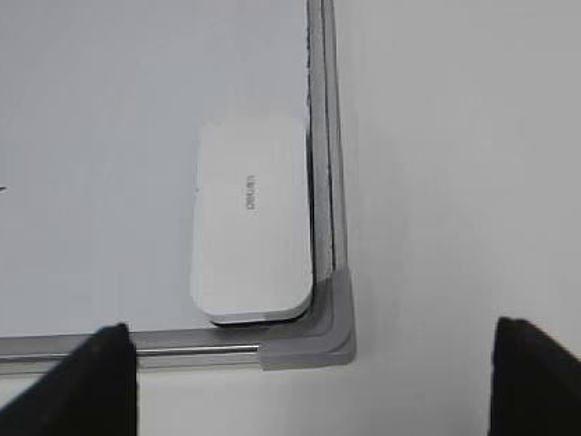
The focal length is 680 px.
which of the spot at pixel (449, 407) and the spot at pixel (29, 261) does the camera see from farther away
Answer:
spot at pixel (29, 261)
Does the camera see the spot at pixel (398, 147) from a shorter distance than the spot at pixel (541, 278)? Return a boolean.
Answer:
false
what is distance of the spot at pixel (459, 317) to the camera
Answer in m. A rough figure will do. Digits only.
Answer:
0.35
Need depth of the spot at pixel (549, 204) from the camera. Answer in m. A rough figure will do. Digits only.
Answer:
0.38
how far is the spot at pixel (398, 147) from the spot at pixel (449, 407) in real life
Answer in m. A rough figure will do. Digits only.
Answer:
0.17
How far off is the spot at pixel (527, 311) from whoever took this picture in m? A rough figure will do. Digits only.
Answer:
0.35
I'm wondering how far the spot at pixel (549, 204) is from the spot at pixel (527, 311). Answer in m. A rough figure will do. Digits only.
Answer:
0.07
